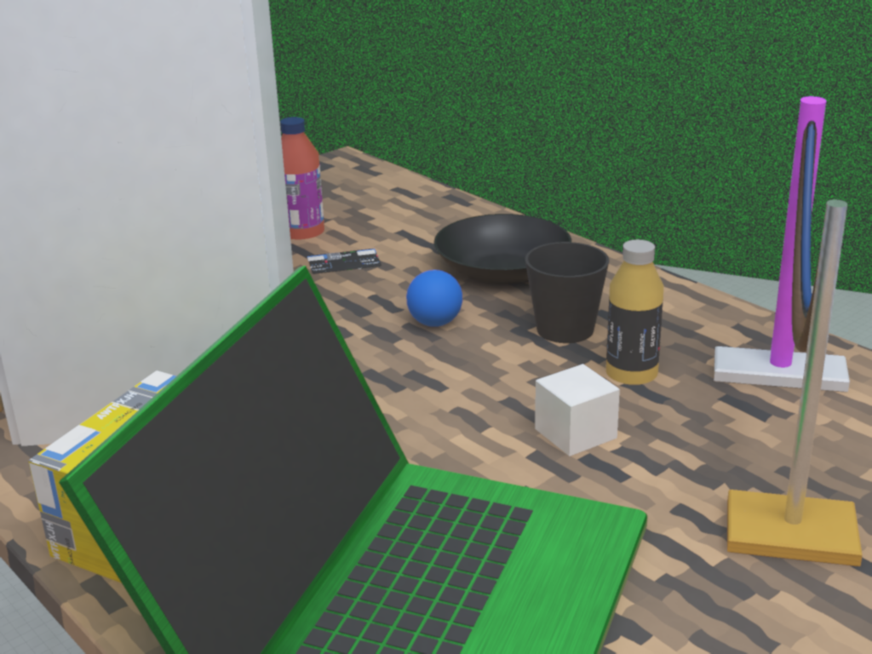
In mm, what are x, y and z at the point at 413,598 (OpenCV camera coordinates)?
(-17, 206, 905)

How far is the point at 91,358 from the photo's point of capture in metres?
1.094

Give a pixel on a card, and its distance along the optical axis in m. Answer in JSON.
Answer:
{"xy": [343, 261], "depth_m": 1.477}

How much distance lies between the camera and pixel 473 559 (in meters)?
0.944

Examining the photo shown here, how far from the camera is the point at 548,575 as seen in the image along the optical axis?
3.036ft

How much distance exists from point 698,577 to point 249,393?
379 millimetres

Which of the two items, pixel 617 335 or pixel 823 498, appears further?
pixel 617 335

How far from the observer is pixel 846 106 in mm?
3151

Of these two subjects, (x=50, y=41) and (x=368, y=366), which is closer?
(x=50, y=41)

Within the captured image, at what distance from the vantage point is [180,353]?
110.0cm

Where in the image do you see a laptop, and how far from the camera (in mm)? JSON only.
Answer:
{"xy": [332, 515], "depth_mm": 955}

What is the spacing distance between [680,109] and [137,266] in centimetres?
251.7

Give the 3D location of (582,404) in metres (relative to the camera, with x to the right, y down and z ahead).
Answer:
(0.132, 0.069, 1.069)

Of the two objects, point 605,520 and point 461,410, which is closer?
point 605,520

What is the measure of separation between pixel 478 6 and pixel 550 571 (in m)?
2.716

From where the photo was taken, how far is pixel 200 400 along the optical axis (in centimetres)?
85.9

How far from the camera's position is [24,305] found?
1062 mm

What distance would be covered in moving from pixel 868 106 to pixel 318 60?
5.300 ft

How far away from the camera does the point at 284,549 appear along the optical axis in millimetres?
896
